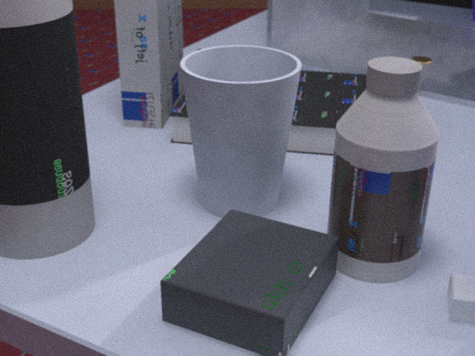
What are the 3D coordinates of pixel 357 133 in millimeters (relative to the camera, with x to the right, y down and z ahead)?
(67, -25, 379)

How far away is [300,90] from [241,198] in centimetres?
20.4

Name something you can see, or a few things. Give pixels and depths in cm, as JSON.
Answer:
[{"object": "cup", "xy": [240, 124], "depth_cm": 43.2}]

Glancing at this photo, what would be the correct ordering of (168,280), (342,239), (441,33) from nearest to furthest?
(168,280) < (342,239) < (441,33)

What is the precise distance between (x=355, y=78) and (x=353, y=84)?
0.018 meters

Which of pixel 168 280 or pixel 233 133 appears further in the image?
pixel 233 133

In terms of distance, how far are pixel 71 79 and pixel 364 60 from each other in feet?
1.498

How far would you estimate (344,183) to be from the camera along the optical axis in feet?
1.296

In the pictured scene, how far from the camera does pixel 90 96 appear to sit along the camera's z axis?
689 millimetres

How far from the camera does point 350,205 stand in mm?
396

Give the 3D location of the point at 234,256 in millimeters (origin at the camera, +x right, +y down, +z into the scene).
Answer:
(-1, 45, 386)

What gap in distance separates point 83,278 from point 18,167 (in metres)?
0.078

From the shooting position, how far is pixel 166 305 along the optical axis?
37.1 centimetres

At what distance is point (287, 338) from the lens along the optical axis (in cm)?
34.9

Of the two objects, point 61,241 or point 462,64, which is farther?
point 462,64

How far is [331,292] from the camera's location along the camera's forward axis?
1.325ft

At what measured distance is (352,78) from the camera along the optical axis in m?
0.664

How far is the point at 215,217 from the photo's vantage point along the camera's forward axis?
1.572ft
